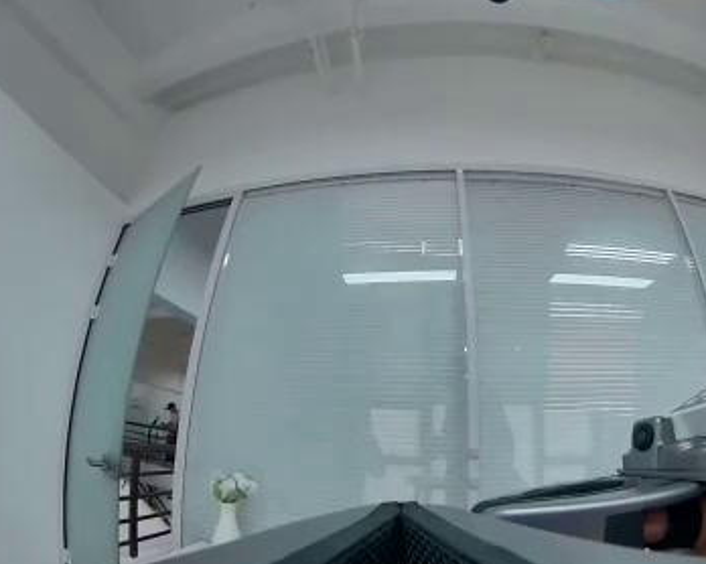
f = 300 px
In this image, the depth of the surface at [331, 400] is roughly 1.0 m.
The surface at [171, 216] has a depth from the camera of 1.3 m.
The surface at [560, 437] appears at a camera distance of 0.8 m.
The surface at [179, 143] has a depth from the camera of 2.2 m.
